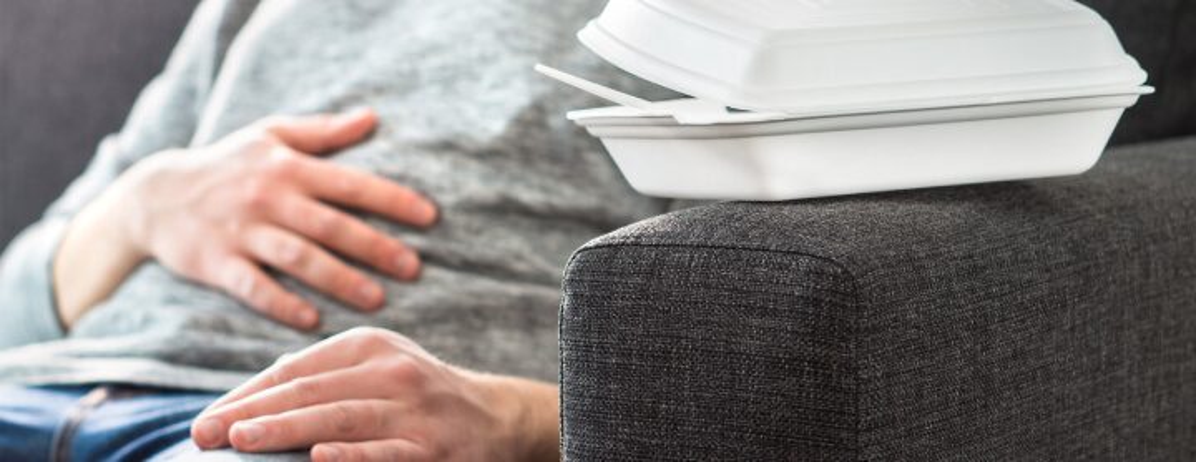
Input: How far into the scene is the styrofoam container located at x=856, y=148, counting from the camera in cm? Reply in plain English.
Output: Along the camera's viewing axis, the styrofoam container located at x=856, y=148 is 99.1 cm out.
